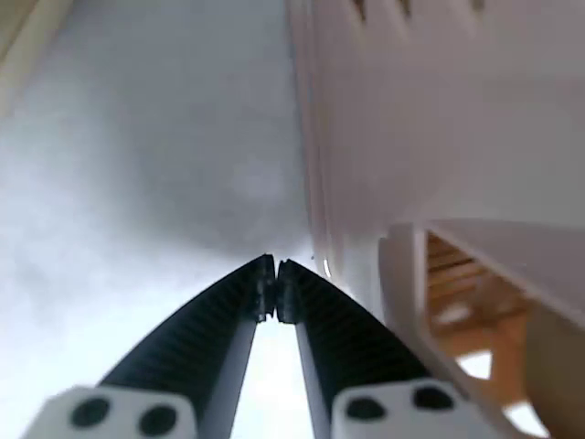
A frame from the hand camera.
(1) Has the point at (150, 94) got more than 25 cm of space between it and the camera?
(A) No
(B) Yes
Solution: (A)
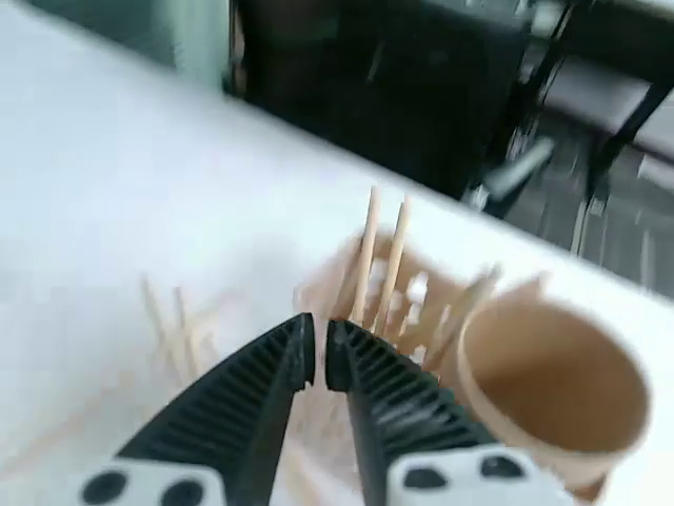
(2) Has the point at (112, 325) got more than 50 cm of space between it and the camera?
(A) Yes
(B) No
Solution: (B)
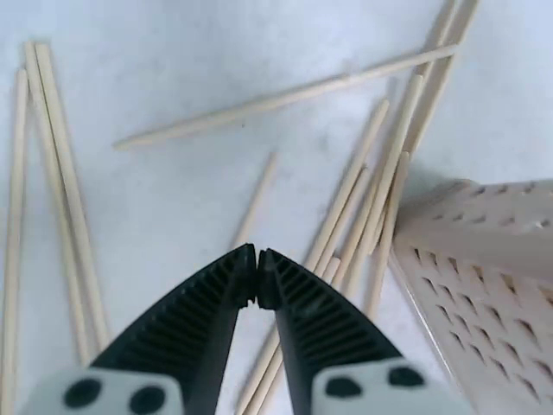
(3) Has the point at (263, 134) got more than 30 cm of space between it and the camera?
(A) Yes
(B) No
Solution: (B)
